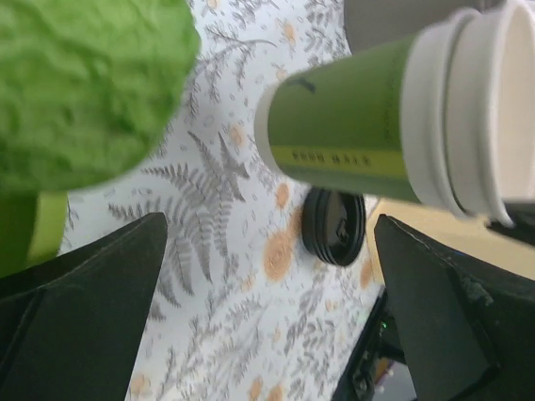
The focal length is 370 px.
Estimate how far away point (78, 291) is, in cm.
8.4
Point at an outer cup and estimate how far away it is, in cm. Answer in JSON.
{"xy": [494, 113], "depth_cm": 11.5}
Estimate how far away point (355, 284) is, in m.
0.485
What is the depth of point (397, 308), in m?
0.124
